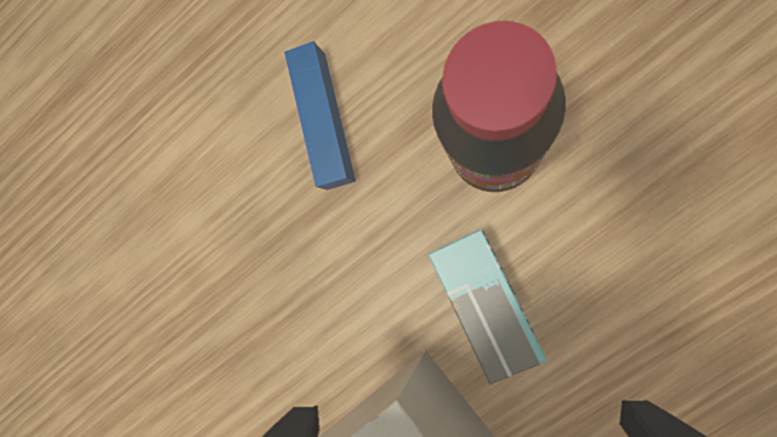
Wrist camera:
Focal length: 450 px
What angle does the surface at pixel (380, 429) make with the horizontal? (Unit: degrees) 0 deg
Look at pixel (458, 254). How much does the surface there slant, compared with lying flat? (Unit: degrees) 0 deg
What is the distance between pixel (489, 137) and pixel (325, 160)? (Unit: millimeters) 109 millimeters
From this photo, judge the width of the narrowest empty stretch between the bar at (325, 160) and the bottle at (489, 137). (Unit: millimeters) 50 millimeters
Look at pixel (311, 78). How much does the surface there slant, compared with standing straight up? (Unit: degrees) 90 deg
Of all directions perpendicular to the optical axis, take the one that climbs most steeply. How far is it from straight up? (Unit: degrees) 77 deg
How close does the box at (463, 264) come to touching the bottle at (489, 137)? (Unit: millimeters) 18 millimeters
